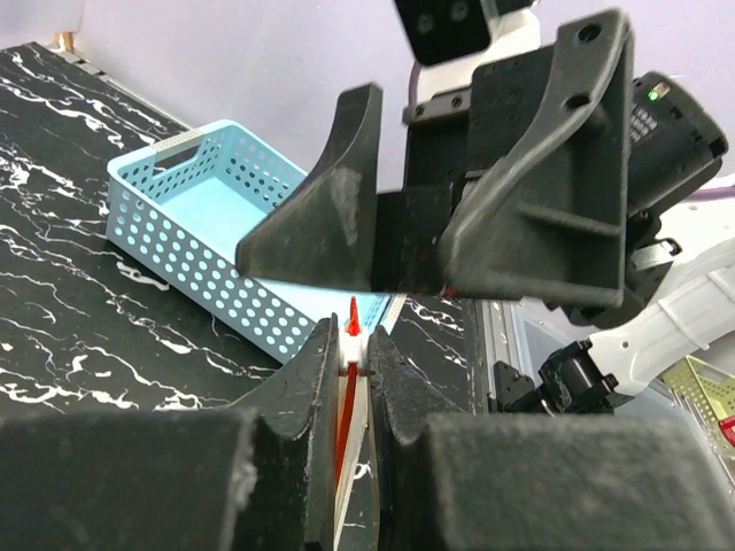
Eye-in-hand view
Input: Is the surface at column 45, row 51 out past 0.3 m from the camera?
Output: yes
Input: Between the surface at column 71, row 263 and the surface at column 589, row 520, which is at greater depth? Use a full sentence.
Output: From the camera's viewpoint, the farther of the surface at column 71, row 263 and the surface at column 589, row 520 is the surface at column 71, row 263.
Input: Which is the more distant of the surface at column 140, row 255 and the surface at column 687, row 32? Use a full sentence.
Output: Comparing how far the surface at column 140, row 255 and the surface at column 687, row 32 are from the camera, the farther is the surface at column 687, row 32.
